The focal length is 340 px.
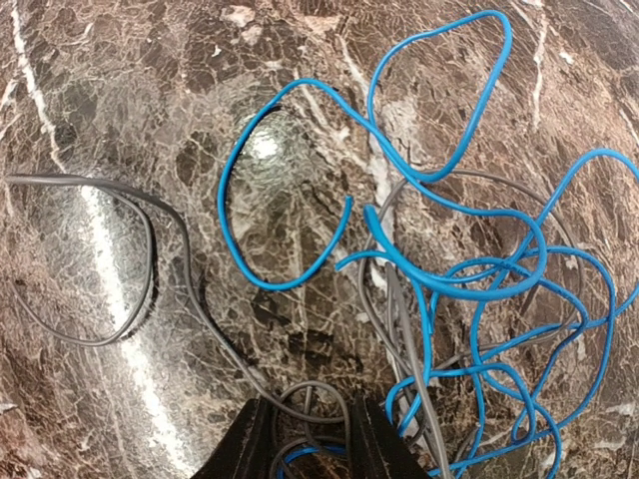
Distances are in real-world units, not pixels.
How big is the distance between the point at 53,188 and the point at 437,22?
176 mm

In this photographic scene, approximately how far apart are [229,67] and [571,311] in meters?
0.160

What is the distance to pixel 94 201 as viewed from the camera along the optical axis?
0.108m

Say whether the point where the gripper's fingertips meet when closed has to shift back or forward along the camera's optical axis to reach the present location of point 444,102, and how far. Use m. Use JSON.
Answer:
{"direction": "forward", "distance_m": 0.022}

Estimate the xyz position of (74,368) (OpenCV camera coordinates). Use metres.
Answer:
(-0.085, 0.046, 0.097)

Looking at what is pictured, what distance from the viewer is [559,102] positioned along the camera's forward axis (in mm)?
117

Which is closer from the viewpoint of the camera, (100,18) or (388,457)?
(388,457)

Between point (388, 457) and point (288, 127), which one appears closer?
point (388, 457)

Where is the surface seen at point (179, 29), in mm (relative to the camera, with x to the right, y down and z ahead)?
(-57, -92, 122)

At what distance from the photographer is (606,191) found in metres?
0.110

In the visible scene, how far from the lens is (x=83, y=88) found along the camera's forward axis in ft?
0.386

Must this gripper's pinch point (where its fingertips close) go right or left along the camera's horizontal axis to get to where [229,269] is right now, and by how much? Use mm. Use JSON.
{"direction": "left", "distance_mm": 25}

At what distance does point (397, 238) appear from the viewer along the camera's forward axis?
0.106 meters

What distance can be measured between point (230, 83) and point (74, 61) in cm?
8.7

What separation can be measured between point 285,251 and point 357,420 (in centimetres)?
5.6

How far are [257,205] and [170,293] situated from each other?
1.58 inches

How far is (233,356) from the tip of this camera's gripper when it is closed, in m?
0.029

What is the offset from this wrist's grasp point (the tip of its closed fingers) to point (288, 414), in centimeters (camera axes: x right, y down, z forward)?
(-0.7, 0.2, 0.3)

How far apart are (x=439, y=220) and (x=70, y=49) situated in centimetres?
18.5

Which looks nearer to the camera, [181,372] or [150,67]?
[181,372]

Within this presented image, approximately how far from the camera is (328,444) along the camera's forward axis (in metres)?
0.094

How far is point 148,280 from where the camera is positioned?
0.339 feet

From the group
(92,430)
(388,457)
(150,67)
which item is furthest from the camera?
(150,67)

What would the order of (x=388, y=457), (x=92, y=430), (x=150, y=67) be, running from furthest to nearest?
1. (x=150, y=67)
2. (x=92, y=430)
3. (x=388, y=457)

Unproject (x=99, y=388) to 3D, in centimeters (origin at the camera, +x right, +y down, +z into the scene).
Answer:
(-7.4, 5.2, 9.6)

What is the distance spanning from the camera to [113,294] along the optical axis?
4.03 inches

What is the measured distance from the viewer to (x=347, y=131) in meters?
0.112
